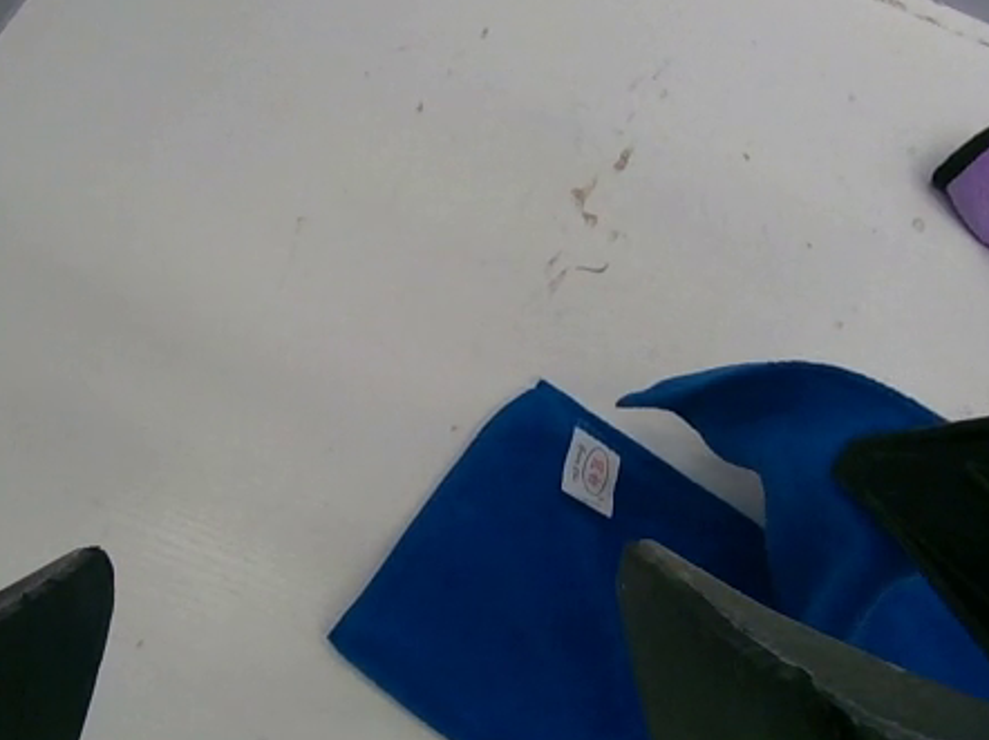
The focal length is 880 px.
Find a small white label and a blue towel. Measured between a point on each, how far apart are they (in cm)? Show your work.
Small white label: pixel (591, 466), depth ≈ 38.7 cm
Blue towel: pixel (482, 624), depth ≈ 35.5 cm
Gap in the image plane ≈ 8.1 cm
Depth gap = 38.7 − 35.5 = 3.2 cm
Straight-line distance = √(gap in the image plane² + depth gap²) = √(8.1² + 3.2²) = 8.7 cm
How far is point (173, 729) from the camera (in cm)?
33.3
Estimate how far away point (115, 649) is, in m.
0.340
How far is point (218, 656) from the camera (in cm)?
34.4
